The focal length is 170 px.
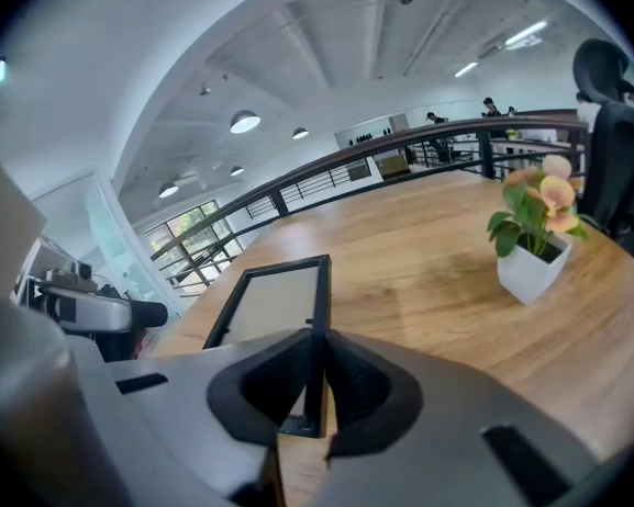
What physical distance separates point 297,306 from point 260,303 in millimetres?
37

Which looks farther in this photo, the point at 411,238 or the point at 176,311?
the point at 176,311

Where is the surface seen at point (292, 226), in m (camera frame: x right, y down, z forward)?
(-0.101, -0.112, 0.680)

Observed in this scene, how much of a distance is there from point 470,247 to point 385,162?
238.52 inches

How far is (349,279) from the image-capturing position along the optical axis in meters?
0.28

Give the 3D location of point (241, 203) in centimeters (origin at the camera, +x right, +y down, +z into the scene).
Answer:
(-51.4, -33.8, 104.0)

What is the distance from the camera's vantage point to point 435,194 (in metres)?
0.44

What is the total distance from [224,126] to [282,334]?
17.545 ft

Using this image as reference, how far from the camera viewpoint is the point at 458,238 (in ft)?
0.81

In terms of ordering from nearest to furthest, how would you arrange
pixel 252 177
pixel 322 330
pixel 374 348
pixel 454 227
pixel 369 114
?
1. pixel 374 348
2. pixel 322 330
3. pixel 454 227
4. pixel 369 114
5. pixel 252 177

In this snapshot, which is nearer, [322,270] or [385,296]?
[322,270]

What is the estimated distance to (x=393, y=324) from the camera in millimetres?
177

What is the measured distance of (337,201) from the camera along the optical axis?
30.78 inches

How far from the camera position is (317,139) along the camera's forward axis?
5.17 meters

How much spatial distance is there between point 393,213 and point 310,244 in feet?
0.83

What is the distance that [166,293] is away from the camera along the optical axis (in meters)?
1.75

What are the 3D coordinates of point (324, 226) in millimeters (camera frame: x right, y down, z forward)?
(25, -89, 539)

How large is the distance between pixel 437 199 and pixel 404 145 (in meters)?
0.48

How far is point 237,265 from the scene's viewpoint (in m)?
0.54

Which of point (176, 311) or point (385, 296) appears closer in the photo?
point (385, 296)

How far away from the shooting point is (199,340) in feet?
0.88

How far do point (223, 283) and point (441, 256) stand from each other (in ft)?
1.75

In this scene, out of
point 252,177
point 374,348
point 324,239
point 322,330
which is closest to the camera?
point 374,348
